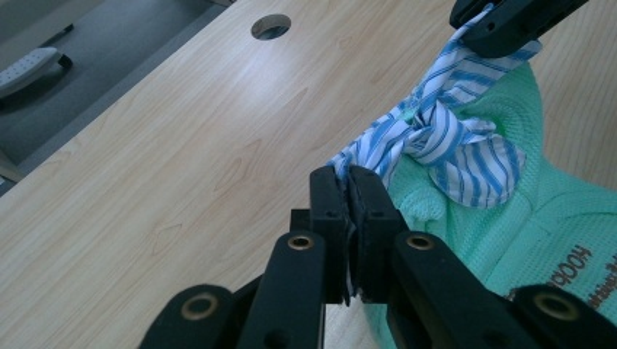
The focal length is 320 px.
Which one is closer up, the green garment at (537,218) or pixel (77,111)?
It looks like the green garment at (537,218) is nearer.

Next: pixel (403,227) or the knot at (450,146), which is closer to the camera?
Closer: pixel (403,227)

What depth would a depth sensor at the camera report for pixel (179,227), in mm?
Close to 255 mm.

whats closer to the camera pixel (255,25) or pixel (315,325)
Pixel (315,325) is the nearer one.

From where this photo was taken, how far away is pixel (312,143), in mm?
About 275 mm from the camera.

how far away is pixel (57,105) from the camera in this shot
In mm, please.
Maybe 1259 mm.

